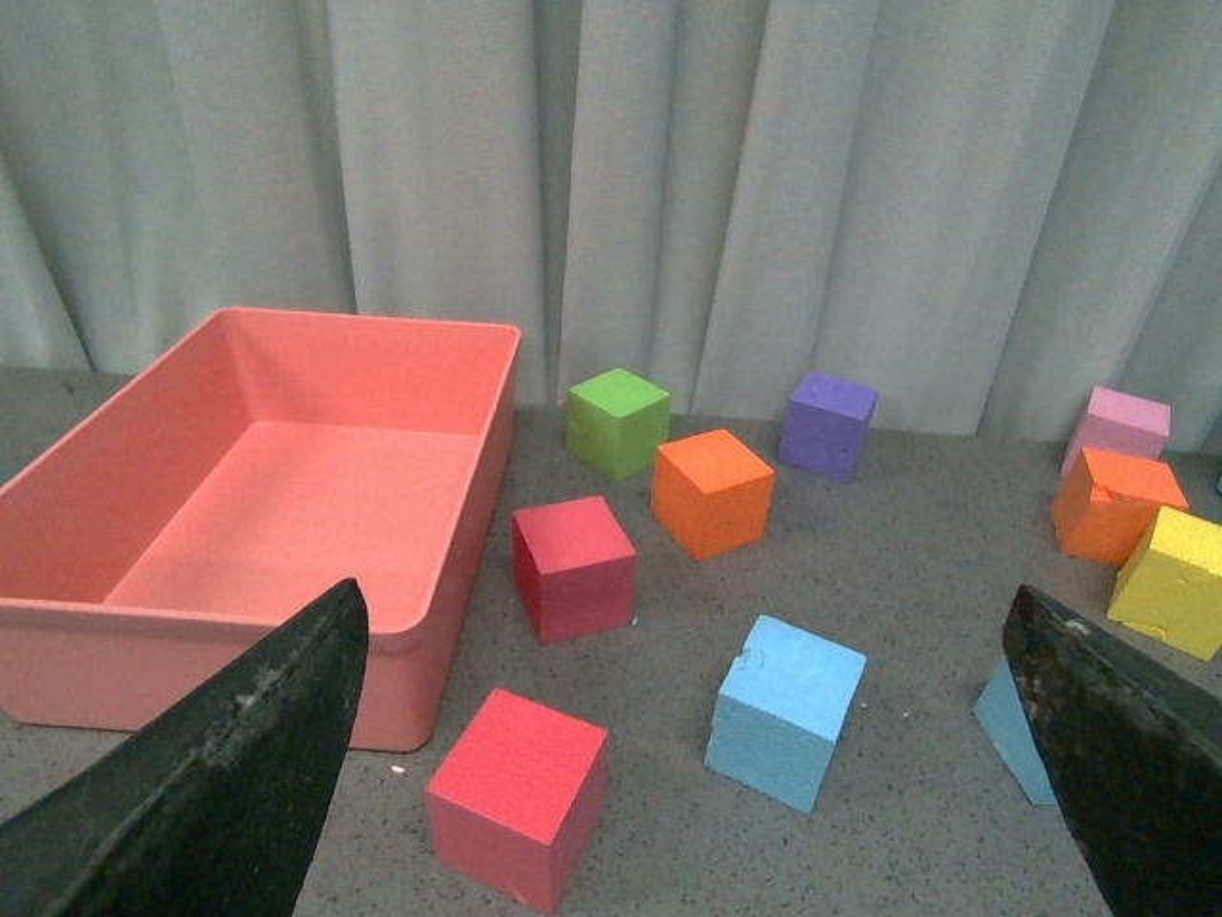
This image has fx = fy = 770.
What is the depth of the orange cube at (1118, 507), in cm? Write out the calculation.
True size ≈ 8.0 cm
Endpoints: (1105, 561), (1131, 458)
Size in the image = √((1131 − 1105)² + (561 − 458)²) = 106 px
Depth = focal length × true size / size in the image = 770 × 8.0 / 106 = 58.1 cm
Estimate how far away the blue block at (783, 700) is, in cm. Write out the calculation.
True size ≈ 8.3 cm
Endpoints: (752, 786), (809, 632)
Size in the image = √((809 − 752)² + (786 − 632)²) = 164 px
Depth = focal length × true size / size in the image = 770 × 8.3 / 164 = 39.0 cm
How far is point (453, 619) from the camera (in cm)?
42.9
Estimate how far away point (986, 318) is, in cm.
64.1
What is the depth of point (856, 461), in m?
0.660
